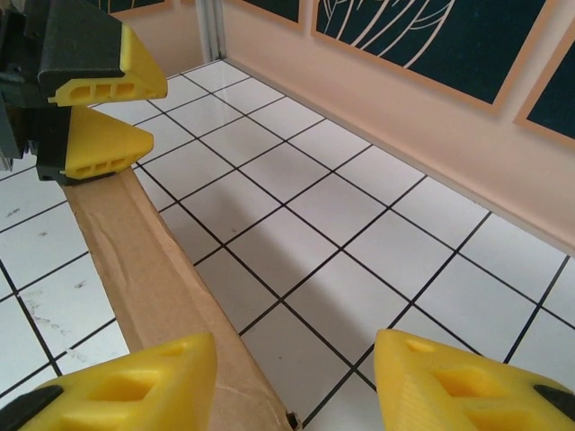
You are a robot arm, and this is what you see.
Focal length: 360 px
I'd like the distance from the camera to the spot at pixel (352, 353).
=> Roughly 0.343 m from the viewpoint.
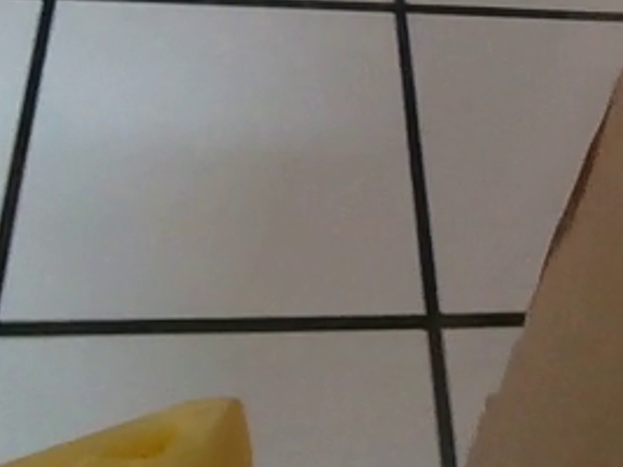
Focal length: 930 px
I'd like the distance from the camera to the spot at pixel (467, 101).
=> Roughly 0.255 m from the viewpoint.
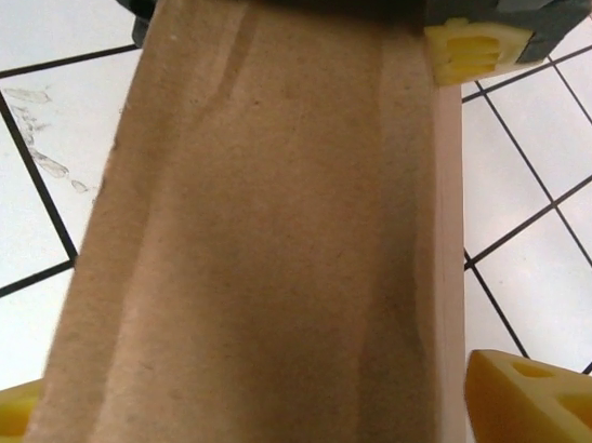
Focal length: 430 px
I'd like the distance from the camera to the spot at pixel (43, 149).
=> Roughly 0.200 m from the viewpoint.
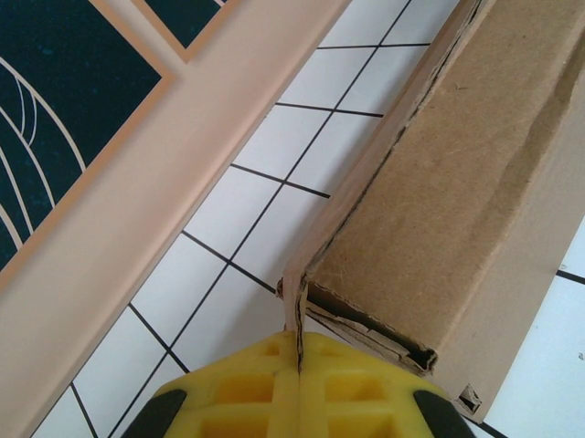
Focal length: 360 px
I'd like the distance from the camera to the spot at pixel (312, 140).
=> Roughly 0.391 m from the viewpoint.
